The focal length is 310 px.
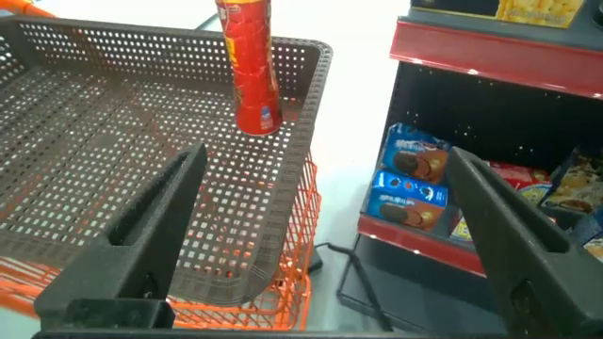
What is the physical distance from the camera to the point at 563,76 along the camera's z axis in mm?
311

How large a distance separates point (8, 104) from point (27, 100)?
2.5 cm

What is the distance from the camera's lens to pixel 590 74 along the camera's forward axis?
303 millimetres

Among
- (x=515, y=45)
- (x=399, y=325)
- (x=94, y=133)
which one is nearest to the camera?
(x=515, y=45)

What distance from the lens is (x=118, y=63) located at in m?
0.493

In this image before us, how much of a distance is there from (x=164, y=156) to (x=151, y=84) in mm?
169

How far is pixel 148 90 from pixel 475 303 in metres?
1.051

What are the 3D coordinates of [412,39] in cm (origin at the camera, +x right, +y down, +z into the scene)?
(12.4, -15.1, 34.2)

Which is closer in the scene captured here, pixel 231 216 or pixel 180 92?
pixel 231 216

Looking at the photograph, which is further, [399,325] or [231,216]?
[399,325]

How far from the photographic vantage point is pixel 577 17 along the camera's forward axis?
32.5 centimetres

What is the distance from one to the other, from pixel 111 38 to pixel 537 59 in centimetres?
56.4

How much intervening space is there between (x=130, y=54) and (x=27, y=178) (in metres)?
0.232

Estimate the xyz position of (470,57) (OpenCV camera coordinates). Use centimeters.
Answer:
(18.3, -12.5, 32.9)

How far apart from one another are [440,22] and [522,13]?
8.0cm

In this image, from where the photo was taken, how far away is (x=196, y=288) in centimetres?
21.7

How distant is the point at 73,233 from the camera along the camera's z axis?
12.85 inches

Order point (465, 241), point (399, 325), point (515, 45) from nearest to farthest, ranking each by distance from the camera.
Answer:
1. point (515, 45)
2. point (465, 241)
3. point (399, 325)

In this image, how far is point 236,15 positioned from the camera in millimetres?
282

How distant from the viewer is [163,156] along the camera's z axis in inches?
15.48

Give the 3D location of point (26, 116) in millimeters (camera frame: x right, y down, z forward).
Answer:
(-399, -83, 442)

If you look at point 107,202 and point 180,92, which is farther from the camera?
point 180,92

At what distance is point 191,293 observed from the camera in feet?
0.706
